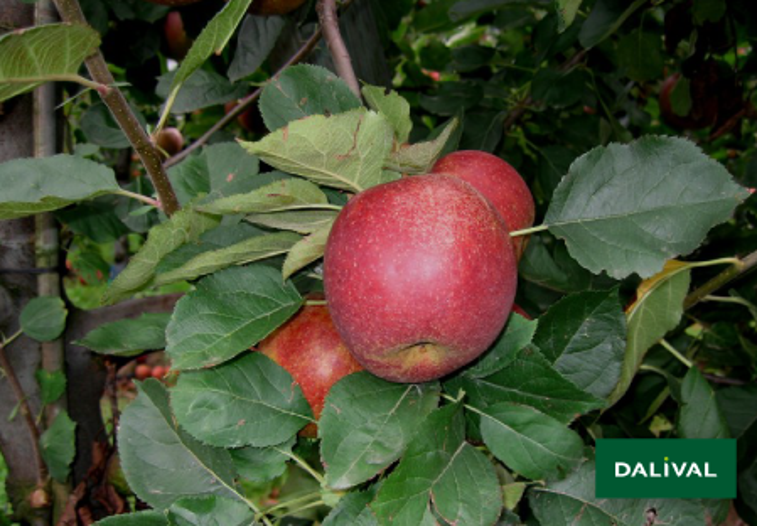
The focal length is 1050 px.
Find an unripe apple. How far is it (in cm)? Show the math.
Pixel: (418, 277)
Opposite edges: (402, 380), (435, 176)
Size in the image = sqrt((435 - 402)^2 + (380 - 176)^2) = 207 px
True size ≈ 7.7 cm
Depth = focal length * true size / size in the image = 1050 * 7.7 / 207 = 39.1 cm
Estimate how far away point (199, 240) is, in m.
0.440
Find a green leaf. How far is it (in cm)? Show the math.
Pixel: (641, 204)
Opposite edges: (550, 228), (732, 181)
Size in the image = sqrt((732 - 550)^2 + (228 - 181)^2) = 188 px
True size ≈ 7.5 cm
Depth = focal length * true size / size in the image = 1050 * 7.5 / 188 = 41.9 cm
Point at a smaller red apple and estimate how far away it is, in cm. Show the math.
Pixel: (311, 354)
Opposite edges: (309, 295), (316, 434)
Size in the image = sqrt((316 - 309)^2 + (434 - 295)^2) = 139 px
True size ≈ 5.9 cm
Depth = focal length * true size / size in the image = 1050 * 5.9 / 139 = 44.6 cm
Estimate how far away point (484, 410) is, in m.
0.419
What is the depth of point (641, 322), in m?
0.501
